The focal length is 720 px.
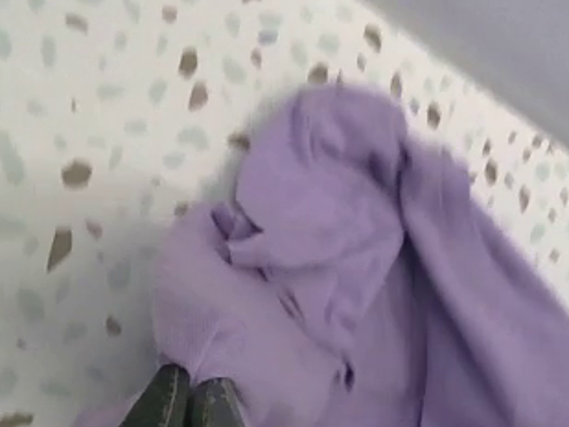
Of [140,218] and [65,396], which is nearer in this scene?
[65,396]

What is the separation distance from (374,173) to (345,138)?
0.099 feet

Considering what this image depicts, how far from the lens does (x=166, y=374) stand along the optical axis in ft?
0.442

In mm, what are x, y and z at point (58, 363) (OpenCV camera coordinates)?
(-121, 80, 371)

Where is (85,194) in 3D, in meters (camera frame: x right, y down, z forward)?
(-0.114, -0.011, 0.405)

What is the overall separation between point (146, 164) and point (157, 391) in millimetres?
320

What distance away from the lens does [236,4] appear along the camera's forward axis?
19.82 inches

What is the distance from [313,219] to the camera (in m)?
0.444

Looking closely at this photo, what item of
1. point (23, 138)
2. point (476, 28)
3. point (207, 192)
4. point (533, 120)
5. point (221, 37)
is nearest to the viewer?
point (23, 138)

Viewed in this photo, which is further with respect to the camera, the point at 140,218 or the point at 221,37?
the point at 221,37

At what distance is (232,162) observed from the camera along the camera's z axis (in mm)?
468

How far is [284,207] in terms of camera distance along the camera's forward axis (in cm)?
44.0

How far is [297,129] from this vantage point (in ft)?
1.549

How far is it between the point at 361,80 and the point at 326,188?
124 mm

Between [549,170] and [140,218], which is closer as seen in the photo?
[140,218]

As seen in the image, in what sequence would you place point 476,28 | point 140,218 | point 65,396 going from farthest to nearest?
point 476,28 > point 140,218 > point 65,396

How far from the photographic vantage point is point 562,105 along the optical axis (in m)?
0.664

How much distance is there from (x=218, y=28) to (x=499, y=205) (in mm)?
273

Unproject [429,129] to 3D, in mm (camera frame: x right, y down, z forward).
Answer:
(113, -65, 577)

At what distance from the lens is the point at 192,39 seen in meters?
0.475

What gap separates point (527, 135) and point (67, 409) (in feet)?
1.512

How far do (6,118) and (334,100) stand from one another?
0.212 m

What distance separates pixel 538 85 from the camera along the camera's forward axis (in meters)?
0.649
